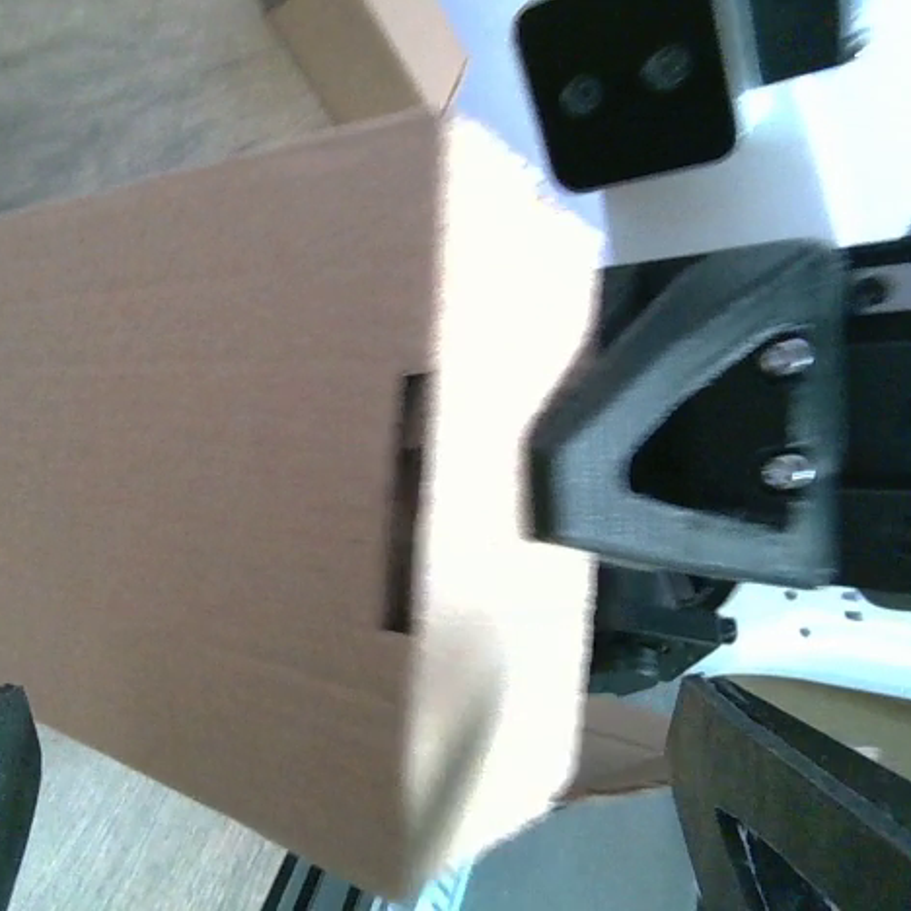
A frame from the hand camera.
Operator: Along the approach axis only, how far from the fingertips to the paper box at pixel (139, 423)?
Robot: 34 mm
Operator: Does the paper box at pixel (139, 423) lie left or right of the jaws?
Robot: left
